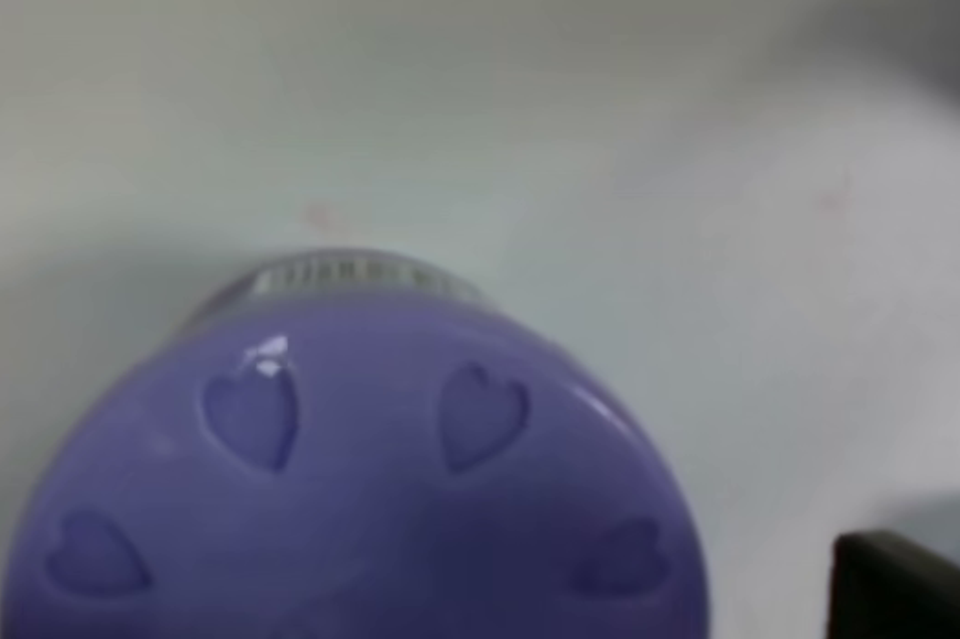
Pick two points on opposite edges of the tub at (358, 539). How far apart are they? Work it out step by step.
True size ≈ 6.8 cm
Opposite edges: (22, 513), (687, 513)
Size in the image = 687 - 22 = 665 px
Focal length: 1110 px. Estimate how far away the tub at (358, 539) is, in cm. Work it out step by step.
Distance from the camera = focal length * true size / size in the image = 1110 * 6.8 / 665 = 11.4 cm
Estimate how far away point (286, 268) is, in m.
0.148
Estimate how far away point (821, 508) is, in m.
0.175
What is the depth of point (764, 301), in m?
0.166
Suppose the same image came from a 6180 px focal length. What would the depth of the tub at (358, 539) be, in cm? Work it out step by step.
Distance from the camera = focal length * true size / size in the image = 6180 * 6.8 / 665 = 63.2 cm
